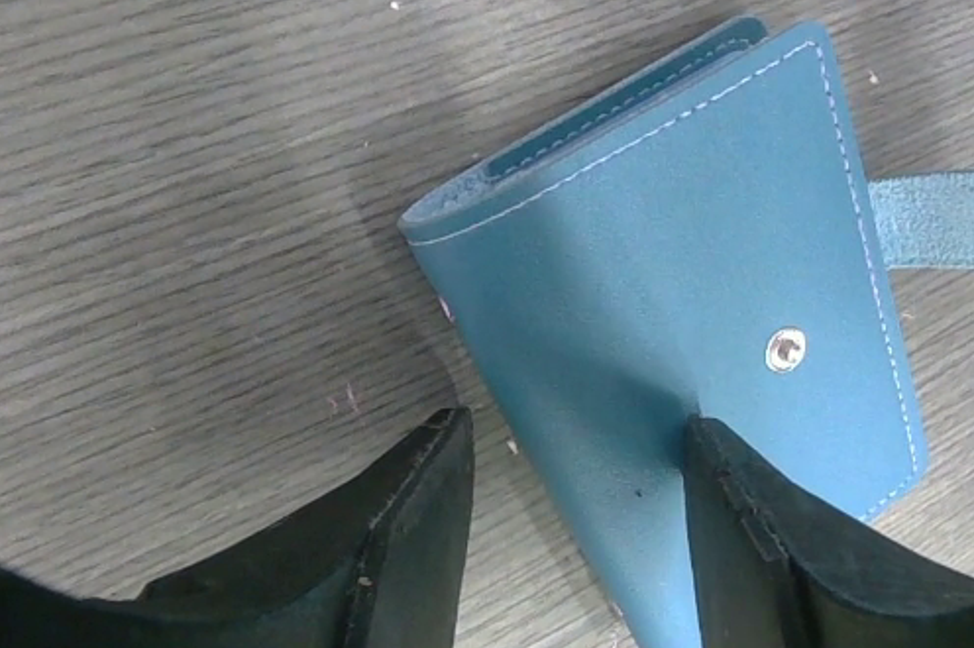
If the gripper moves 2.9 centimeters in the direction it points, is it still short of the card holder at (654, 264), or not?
No.
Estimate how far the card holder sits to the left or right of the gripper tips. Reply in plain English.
1.4 centimeters right, approximately.
